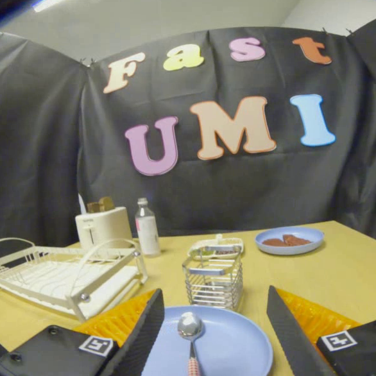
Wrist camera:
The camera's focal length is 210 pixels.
The distance between the lens and the rack seen at <58, 276> is 43.4cm.
From the viewpoint of this photo, the plate seen at <238, 356> is 14.9cm away.
When pixel <264, 251> and the spoon seen at <192, 356> are compared by distance to the camera, the closer is the spoon seen at <192, 356>.
Pixel <249, 162> has a depth from the camera of 88.9cm.
